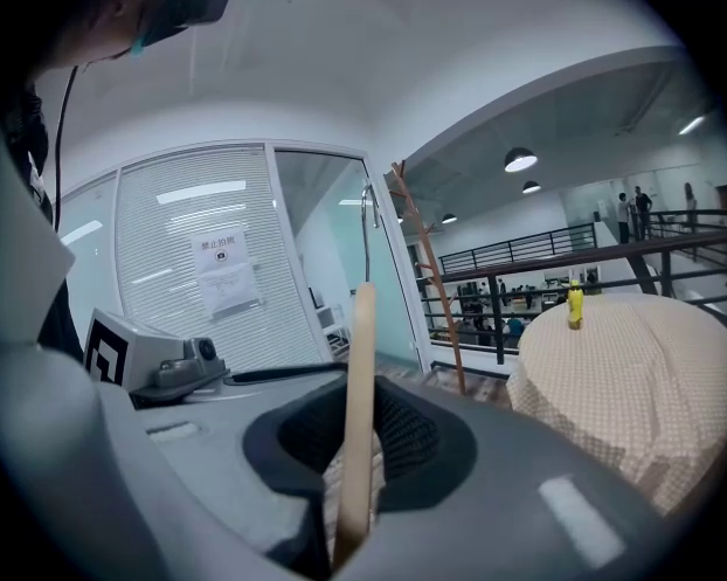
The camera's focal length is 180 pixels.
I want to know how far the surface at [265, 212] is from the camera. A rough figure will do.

Approx. 1.04 meters

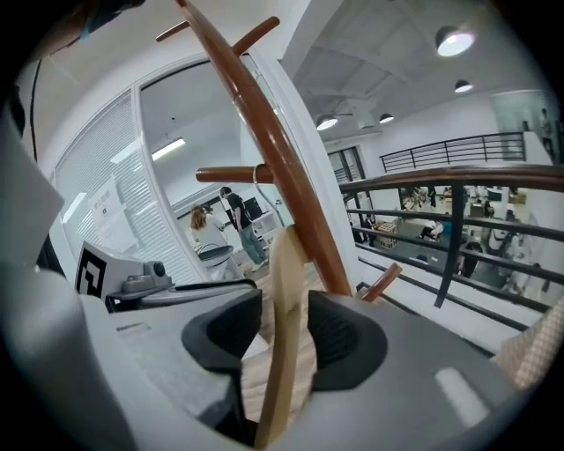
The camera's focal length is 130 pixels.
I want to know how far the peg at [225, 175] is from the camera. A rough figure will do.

Approx. 0.13 meters

